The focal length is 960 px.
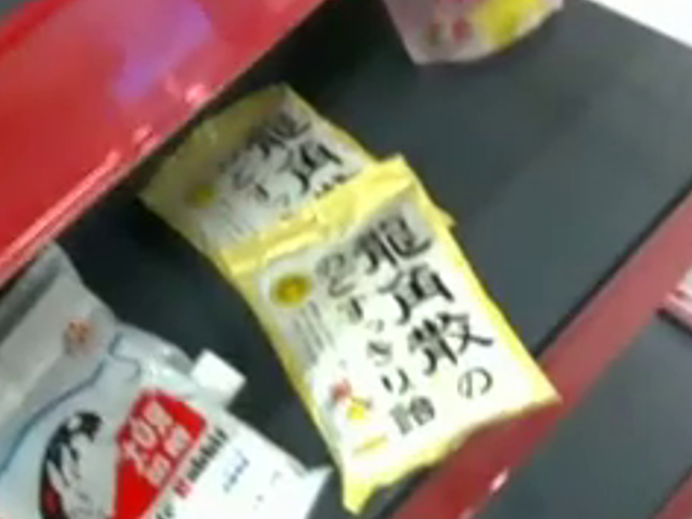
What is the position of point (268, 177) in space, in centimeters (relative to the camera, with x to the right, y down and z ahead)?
(-5.4, -5.5, 65.5)

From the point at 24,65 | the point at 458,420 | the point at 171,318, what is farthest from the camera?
the point at 171,318

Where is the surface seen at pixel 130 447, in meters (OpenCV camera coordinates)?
(-0.125, 0.108, 0.551)

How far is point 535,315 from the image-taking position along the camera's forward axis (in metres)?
0.60

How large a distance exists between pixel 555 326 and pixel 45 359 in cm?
30.8

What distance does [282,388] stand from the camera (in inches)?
23.19

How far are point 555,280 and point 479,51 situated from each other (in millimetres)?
183

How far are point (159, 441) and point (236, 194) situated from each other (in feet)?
0.60

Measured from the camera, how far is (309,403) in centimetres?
57.1

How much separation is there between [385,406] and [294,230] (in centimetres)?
13.9

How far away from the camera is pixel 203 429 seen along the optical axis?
0.55m

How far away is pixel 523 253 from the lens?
2.031 ft

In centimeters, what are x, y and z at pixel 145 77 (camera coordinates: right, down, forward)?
(-4.3, -3.9, 20.5)

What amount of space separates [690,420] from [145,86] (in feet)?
2.77

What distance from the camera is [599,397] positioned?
96.7 cm

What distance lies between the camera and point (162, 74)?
207mm

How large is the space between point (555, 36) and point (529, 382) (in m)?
0.28

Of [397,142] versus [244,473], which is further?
[397,142]

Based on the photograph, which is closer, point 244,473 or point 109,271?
point 244,473

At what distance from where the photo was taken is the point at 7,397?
567mm

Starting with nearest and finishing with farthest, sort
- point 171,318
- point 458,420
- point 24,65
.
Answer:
point 24,65, point 458,420, point 171,318

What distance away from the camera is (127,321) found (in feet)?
2.11

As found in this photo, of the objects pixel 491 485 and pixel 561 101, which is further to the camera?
pixel 561 101
